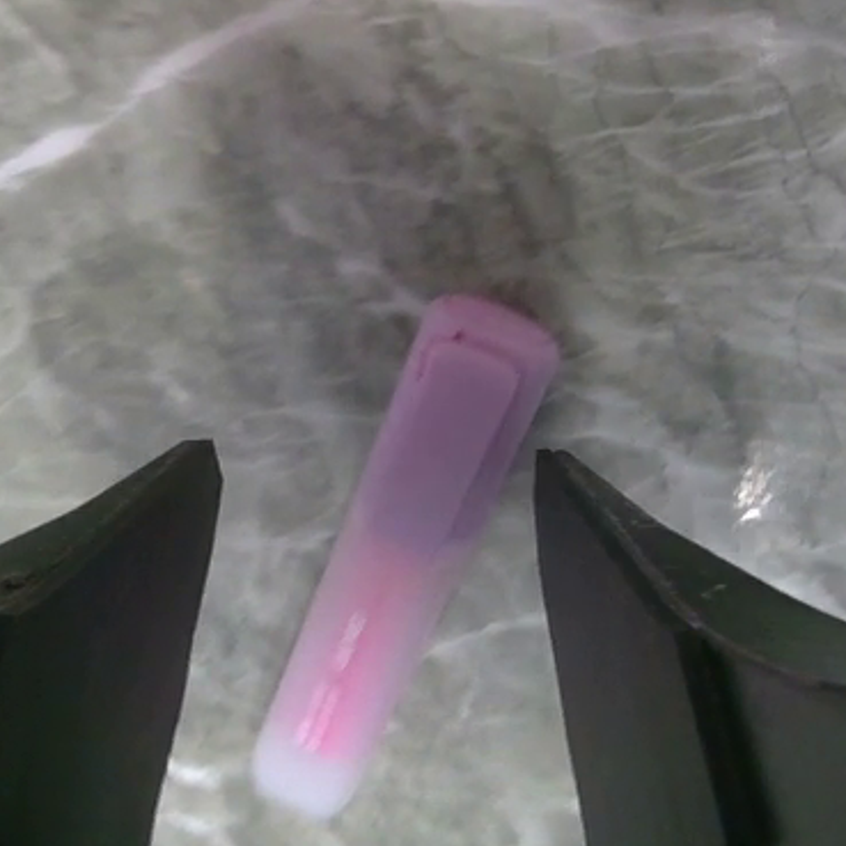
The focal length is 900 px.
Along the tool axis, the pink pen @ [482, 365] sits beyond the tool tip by 1.8 cm.
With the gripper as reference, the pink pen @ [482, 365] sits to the right.
